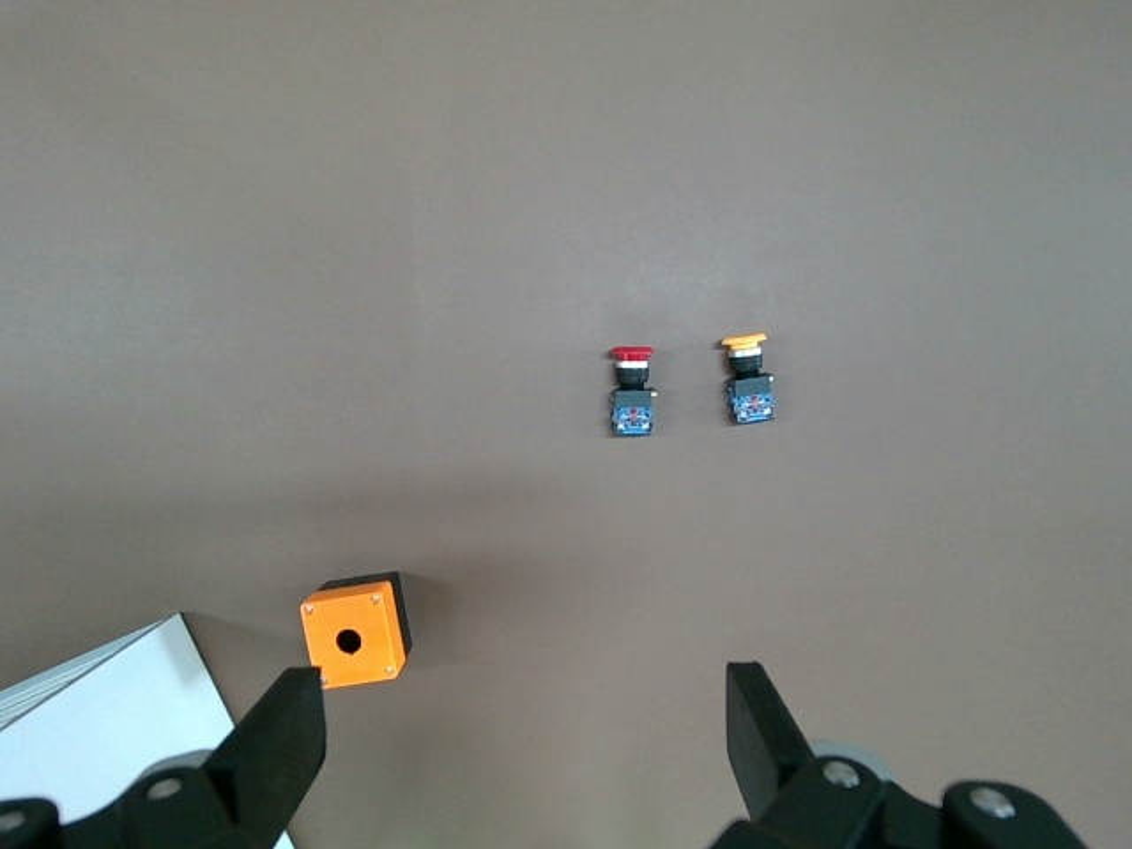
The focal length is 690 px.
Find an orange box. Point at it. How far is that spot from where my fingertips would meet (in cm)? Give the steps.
Where the fingertips would meet: at (524, 676), depth ≈ 16.4 cm
Orange box: at (356, 623), depth ≈ 58.1 cm
Ahead = object depth - fingertip depth = 58.1 - 16.4 = 41.7 cm
Right of the fingertips ≈ -17.1 cm
Down from the fingertips ≈ 10.7 cm
Distance = sqrt(ahead^2 + right^2 + down^2) = sqrt(41.7^2 + (-17.1)^2 + 10.7^2) = 46.3 cm
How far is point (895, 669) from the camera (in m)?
0.655
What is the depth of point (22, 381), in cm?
62.2
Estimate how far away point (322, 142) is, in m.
0.606
